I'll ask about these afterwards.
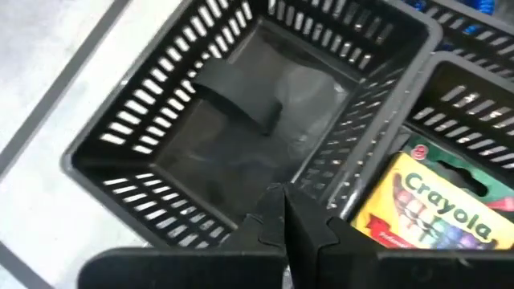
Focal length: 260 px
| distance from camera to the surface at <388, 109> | 109 mm |
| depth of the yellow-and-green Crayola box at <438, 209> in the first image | 141 mm |
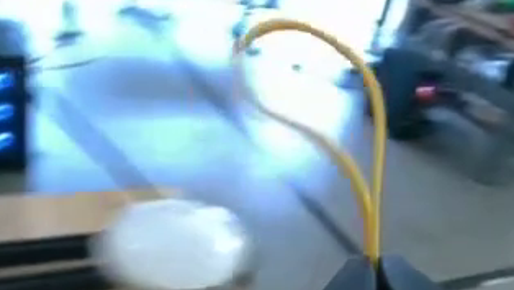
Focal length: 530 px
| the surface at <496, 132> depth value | 2962 mm |
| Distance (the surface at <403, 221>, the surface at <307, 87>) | 1555 mm |
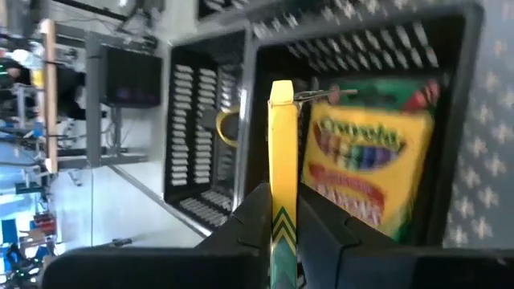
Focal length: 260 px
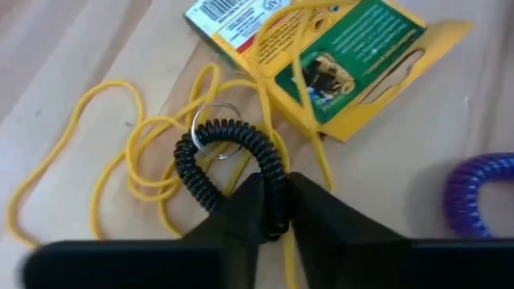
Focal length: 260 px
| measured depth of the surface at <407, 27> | 113 mm |
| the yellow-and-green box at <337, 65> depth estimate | 113 mm |
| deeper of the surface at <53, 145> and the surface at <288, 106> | the surface at <53, 145> |
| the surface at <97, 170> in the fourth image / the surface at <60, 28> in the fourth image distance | 106 mm |
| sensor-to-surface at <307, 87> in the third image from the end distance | 3745 mm |
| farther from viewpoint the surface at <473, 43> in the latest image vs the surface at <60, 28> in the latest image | the surface at <60, 28> in the latest image |
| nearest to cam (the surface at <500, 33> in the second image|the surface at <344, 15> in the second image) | the surface at <500, 33> in the second image |
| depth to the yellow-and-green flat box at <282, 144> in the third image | 90 mm |
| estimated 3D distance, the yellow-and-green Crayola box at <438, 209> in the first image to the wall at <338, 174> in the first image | 76 mm |
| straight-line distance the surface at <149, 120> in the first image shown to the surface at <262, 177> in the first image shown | 76 mm |
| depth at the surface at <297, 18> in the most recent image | 124 mm |
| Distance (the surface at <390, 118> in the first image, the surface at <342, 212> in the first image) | 44 mm |
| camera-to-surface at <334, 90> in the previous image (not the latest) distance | 177 mm |
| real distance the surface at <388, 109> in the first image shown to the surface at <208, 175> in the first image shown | 112 mm |
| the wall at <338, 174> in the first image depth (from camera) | 109 mm |
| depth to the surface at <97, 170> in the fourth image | 129 mm |
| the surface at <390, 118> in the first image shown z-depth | 108 mm |
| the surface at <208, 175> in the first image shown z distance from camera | 171 mm |
